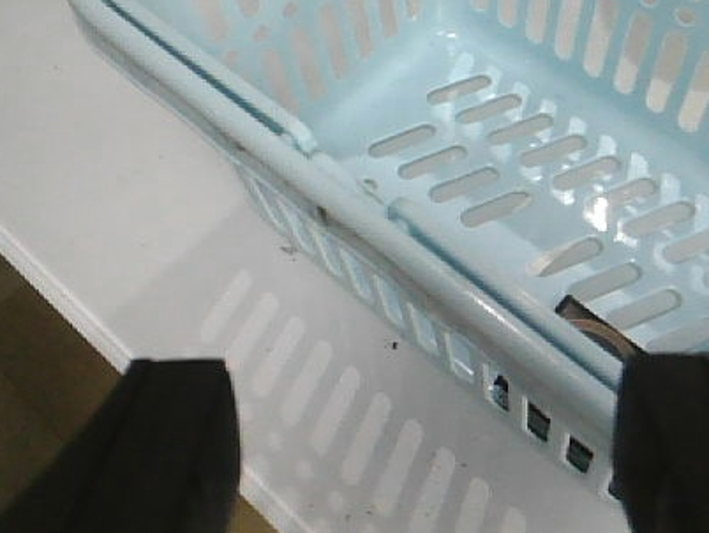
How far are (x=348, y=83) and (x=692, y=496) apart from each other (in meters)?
0.398

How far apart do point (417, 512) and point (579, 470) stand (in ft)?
0.238

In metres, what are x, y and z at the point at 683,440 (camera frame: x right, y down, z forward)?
(0.035, 0.018, 0.092)

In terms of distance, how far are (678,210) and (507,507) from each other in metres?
0.167

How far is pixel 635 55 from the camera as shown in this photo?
1.342 feet

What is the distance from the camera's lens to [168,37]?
0.902 feet

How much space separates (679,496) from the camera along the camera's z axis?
8.8cm

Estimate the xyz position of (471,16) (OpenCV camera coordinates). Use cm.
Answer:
(6.6, -14.1, 47.7)

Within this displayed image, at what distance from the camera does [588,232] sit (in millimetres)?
425

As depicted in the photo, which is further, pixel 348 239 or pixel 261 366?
pixel 261 366

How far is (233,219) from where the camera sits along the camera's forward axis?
45.8cm

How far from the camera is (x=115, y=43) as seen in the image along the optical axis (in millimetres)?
278

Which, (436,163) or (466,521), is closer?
(466,521)

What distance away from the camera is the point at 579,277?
16.26 inches

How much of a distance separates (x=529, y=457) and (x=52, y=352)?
3.574 feet

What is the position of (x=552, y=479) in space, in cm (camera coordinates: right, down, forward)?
(8.5, 9.1, 38.0)

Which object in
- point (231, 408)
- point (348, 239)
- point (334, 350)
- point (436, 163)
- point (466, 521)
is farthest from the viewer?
point (436, 163)

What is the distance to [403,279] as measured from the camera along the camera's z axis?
232 mm

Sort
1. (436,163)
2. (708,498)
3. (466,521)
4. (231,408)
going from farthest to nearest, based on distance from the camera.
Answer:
(436,163) > (466,521) > (231,408) > (708,498)

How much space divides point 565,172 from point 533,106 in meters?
0.045

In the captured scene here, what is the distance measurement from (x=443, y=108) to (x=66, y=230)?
8.26 inches

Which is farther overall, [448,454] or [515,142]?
[515,142]

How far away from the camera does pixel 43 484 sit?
88 millimetres
